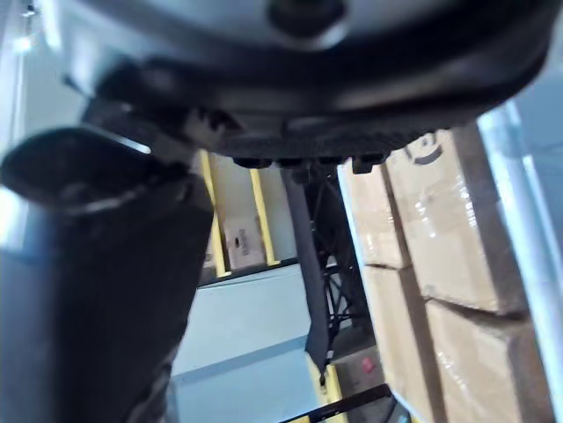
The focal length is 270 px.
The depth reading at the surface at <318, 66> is 4.9 cm.
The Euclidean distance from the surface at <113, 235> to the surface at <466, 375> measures 43.1 cm.
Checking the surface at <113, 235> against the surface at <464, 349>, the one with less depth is the surface at <113, 235>.
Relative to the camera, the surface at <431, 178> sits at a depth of 33.5 cm.
